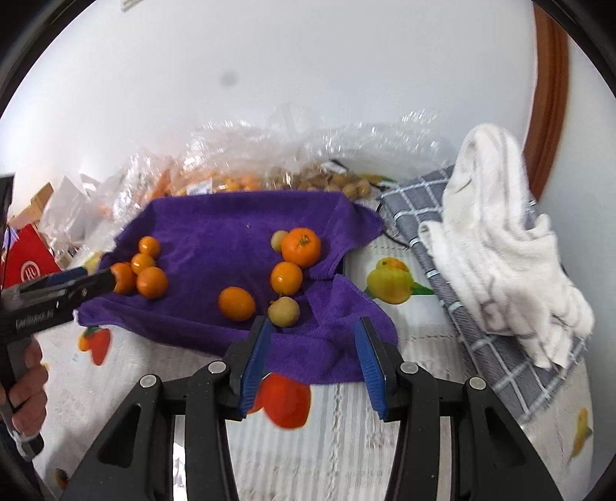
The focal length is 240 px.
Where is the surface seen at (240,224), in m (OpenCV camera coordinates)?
(-0.101, -0.053, 0.316)

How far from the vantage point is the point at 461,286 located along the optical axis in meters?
0.190

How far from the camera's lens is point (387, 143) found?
26.0 cm

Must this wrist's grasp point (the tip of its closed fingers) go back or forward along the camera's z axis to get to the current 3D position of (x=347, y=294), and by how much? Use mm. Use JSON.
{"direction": "forward", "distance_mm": 66}

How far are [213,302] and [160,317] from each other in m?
0.062

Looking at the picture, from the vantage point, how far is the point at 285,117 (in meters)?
0.296

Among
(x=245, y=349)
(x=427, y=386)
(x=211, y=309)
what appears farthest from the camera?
(x=211, y=309)

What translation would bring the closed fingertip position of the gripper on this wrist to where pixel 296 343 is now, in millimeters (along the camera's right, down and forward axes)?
(-13, 23, 37)

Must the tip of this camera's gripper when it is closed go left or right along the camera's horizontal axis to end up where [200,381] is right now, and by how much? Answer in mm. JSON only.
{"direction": "left", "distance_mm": 38}

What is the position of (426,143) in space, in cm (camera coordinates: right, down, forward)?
(13.7, -14.4, 23.8)

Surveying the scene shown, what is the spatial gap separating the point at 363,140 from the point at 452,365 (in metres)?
0.271

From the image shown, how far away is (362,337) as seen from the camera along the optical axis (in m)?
0.096

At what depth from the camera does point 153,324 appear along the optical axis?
7.29 inches

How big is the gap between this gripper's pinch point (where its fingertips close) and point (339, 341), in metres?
0.045

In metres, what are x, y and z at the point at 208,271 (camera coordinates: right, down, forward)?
(-0.124, 0.010, 0.261)

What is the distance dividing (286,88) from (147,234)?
1.080 feet

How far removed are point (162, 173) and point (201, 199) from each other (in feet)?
0.462

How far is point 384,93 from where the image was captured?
305mm

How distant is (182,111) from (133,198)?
192 millimetres

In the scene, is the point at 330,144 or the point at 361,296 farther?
the point at 330,144

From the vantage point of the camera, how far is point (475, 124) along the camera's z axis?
0.304 meters

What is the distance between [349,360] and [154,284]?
21.9cm

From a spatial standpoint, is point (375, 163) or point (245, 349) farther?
point (375, 163)

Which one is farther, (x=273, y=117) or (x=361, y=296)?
(x=273, y=117)

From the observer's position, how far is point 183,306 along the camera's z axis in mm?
229

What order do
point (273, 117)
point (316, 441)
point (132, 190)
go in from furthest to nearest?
1. point (132, 190)
2. point (273, 117)
3. point (316, 441)

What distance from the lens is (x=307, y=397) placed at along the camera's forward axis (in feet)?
0.560
